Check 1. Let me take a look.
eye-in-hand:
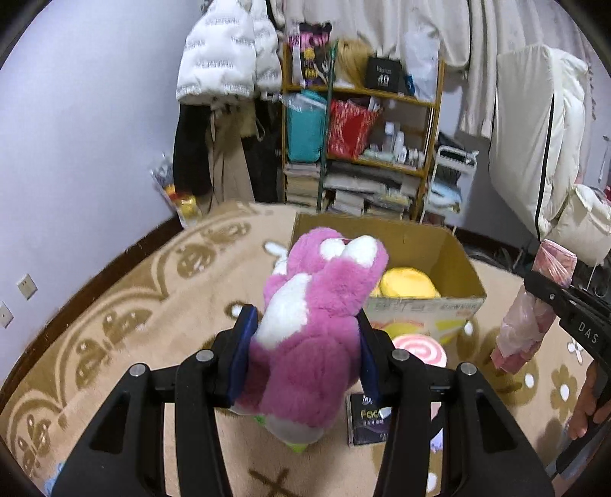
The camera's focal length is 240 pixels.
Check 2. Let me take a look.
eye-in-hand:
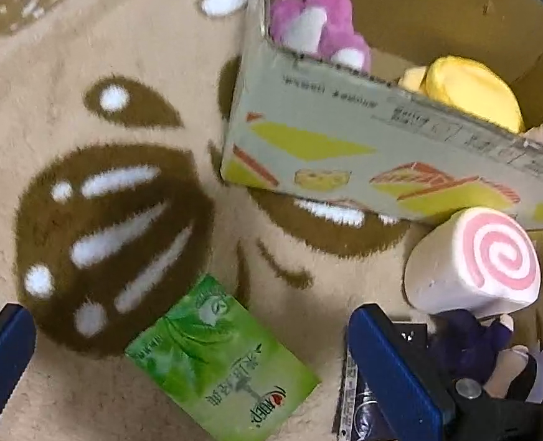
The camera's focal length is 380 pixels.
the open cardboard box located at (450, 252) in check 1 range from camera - 31.0cm
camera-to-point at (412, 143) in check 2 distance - 15.1cm
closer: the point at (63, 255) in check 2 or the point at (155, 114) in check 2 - the point at (63, 255) in check 2
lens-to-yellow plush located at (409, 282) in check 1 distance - 31.5cm
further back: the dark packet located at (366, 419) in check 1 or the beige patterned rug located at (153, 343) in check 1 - the beige patterned rug
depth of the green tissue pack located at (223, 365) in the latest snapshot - 15.4cm
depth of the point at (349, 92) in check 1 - 82.9cm
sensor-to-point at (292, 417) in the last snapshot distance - 17.9cm
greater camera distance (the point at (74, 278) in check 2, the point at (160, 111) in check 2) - the point at (160, 111) in check 2
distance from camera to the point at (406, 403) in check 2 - 7.8cm
